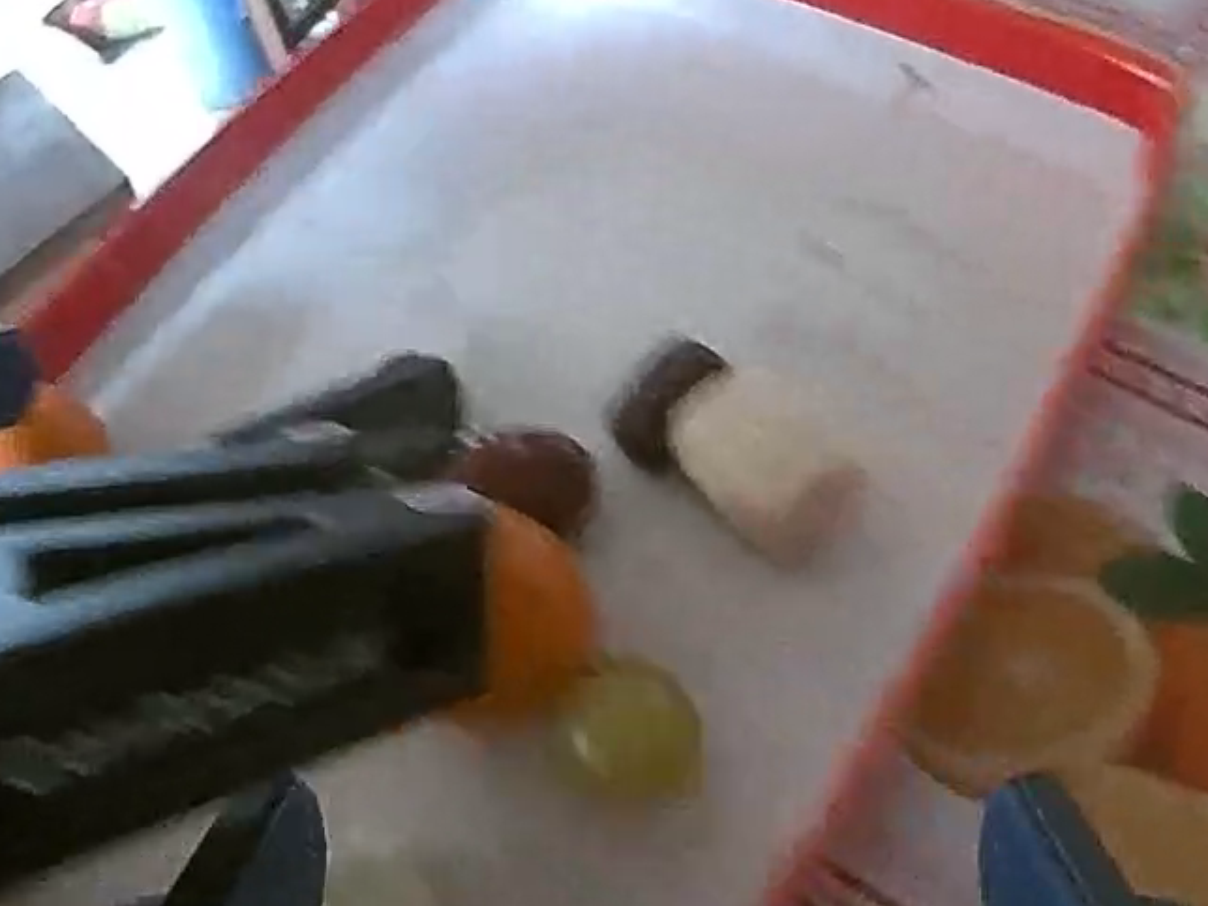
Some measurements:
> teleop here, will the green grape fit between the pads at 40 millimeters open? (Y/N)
Y.
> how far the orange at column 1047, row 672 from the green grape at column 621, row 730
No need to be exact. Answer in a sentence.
A string stretched from the orange at column 1047, row 672 to the green grape at column 621, row 730 would measure 75 millimeters.
